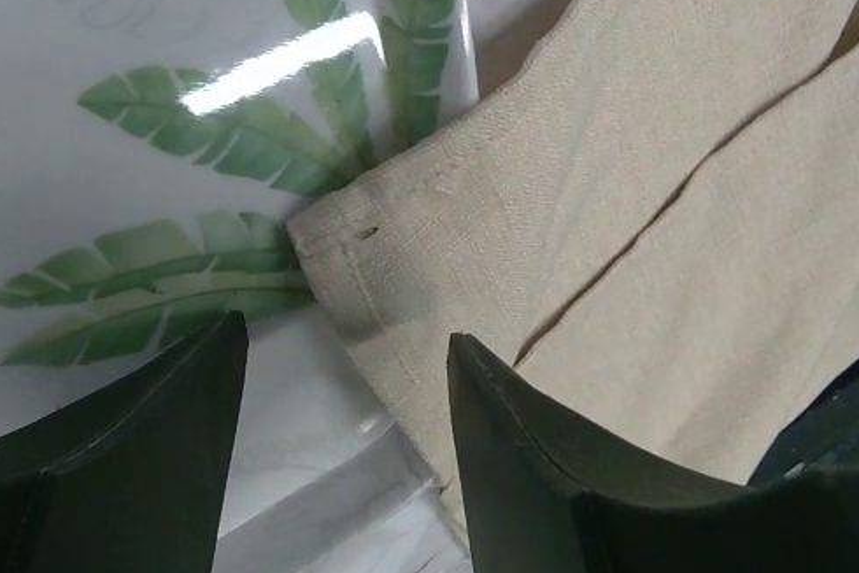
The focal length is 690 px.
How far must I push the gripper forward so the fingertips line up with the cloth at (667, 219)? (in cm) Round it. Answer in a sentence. Only counting the approach direction, the cloth at (667, 219) is forward of the fingertip plane by 7 centimetres.
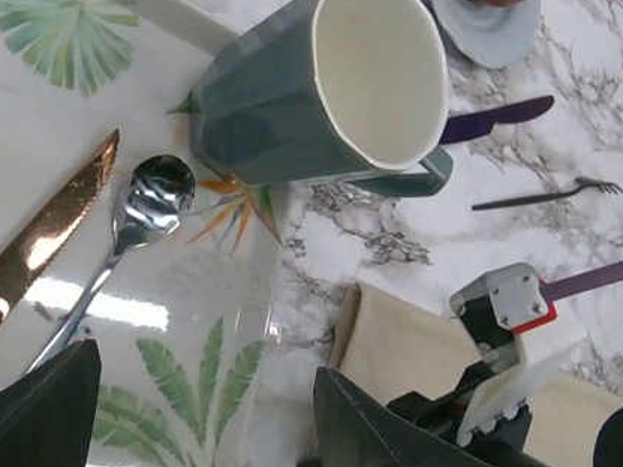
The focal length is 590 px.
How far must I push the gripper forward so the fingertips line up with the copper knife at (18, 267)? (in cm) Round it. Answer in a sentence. Only counting the approach direction, the copper knife at (18, 267) is forward of the fingertip plane by 10 centimetres.
